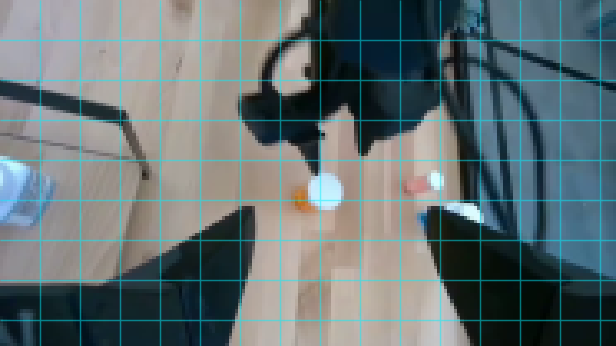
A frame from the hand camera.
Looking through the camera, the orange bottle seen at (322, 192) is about 37.4 centimetres away.
